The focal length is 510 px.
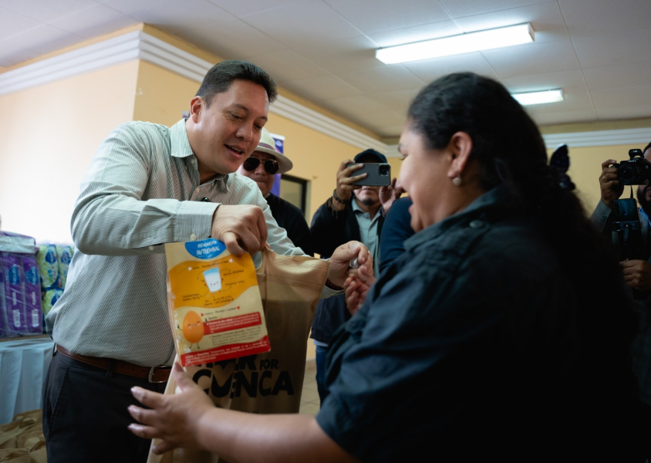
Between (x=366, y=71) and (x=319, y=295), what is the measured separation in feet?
13.8

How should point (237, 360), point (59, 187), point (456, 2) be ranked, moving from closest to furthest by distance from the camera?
1. point (237, 360)
2. point (456, 2)
3. point (59, 187)

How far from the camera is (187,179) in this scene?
1463 mm

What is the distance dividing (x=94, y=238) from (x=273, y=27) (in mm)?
3451

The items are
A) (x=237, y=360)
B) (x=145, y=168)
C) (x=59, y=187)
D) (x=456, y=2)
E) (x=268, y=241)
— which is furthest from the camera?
(x=59, y=187)

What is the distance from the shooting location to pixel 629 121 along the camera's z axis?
630cm

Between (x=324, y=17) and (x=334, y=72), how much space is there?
120cm

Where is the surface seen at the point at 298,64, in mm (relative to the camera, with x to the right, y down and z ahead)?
(-258, -1618, 4902)

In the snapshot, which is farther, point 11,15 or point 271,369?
point 11,15

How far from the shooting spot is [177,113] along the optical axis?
435cm

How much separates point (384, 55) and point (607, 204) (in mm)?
2755

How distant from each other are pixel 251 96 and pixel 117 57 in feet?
10.9

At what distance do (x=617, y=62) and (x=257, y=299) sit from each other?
4827 millimetres

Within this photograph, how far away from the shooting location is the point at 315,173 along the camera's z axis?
625 centimetres

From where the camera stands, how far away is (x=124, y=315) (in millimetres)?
1283

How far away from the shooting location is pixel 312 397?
4.43 meters

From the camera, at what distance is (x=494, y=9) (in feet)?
12.0

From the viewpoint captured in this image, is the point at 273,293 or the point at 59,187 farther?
the point at 59,187

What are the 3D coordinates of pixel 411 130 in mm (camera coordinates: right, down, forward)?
(154, -182, 908)

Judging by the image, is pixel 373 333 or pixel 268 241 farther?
pixel 268 241

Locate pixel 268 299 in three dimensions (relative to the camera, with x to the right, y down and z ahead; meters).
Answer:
(-0.13, 0.15, 1.13)

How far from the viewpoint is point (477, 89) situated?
2.79 ft

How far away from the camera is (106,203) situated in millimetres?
1088
